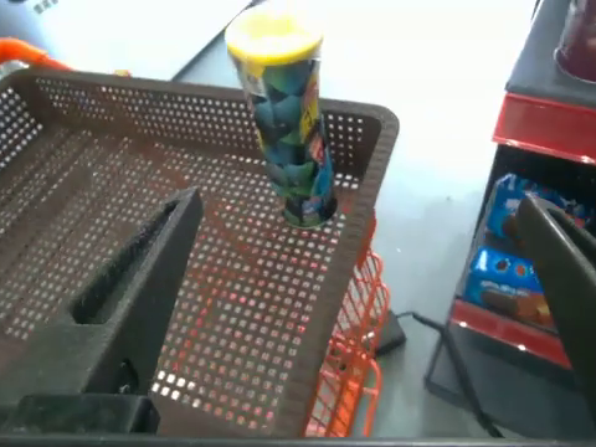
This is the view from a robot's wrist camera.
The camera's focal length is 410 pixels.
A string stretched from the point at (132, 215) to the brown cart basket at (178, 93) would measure 151 millimetres.
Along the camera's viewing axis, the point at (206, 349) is 389 millimetres out.
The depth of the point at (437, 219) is 1357 millimetres.
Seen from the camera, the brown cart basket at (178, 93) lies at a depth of 484 millimetres.
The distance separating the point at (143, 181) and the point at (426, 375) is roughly 807 millimetres.
